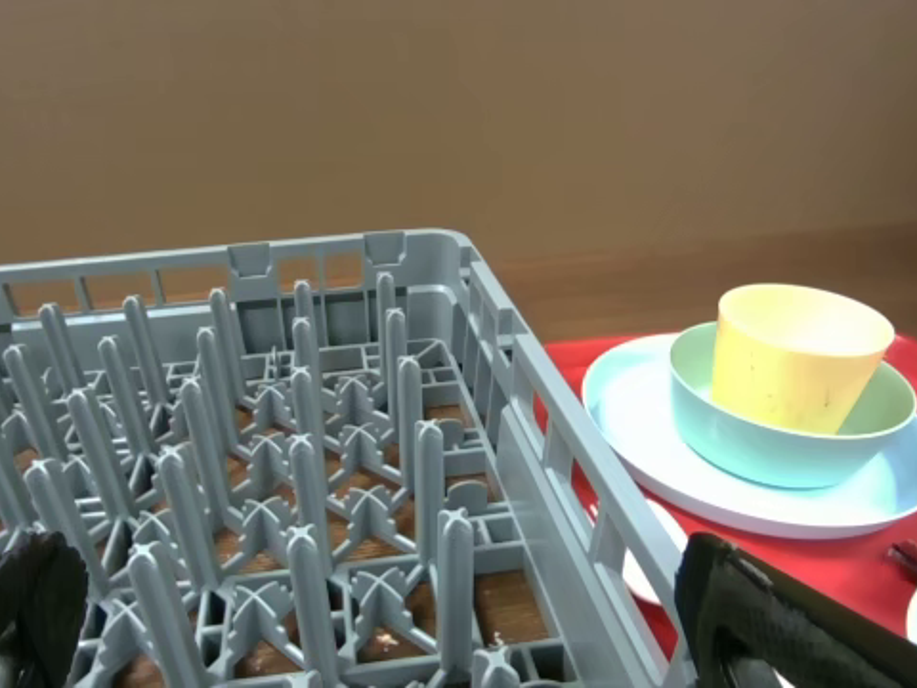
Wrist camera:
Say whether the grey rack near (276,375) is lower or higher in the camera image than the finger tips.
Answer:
higher
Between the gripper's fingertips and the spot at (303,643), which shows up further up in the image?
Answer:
the gripper's fingertips
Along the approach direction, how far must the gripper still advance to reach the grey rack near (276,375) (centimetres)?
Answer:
31.3 cm
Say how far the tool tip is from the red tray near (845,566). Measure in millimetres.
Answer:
300 mm
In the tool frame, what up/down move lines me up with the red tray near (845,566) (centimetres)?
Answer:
14.8 cm down
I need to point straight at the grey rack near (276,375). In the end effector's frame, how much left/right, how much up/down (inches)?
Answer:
3.0 in to the left, 5.5 in down
